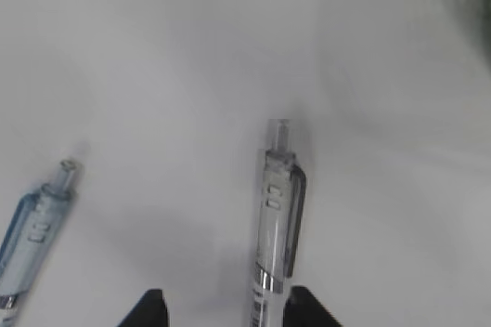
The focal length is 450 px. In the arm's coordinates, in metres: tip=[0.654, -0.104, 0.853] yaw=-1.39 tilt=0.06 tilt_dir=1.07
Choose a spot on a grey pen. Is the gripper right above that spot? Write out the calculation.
Grey pen: at (284, 178)
Where the gripper would land: (226, 217)
Error right in the image ≈ 0.020 m
Error up in the image ≈ 0.018 m
Image right, in the arm's axes = (cos(yaw), sin(yaw)) = (cos(-1.39), sin(-1.39)) = (0.180, -0.984)
Image up, in the arm's axes = (-sin(yaw), cos(yaw)) = (0.984, 0.180)
Move = error right · image right + error up · image up = 0.020 · (0.180, -0.984) + 0.018 · (0.984, 0.180) = (0.021, -0.016) m
Target = tip + move = (0.654, -0.104) + (0.021, -0.016) = (0.675, -0.120) m
Distance to move = √(0.021² + (-0.016)²) = 0.026 m
Lined up (within 0.02 m)? 0.026 ≥ 0.02, so no
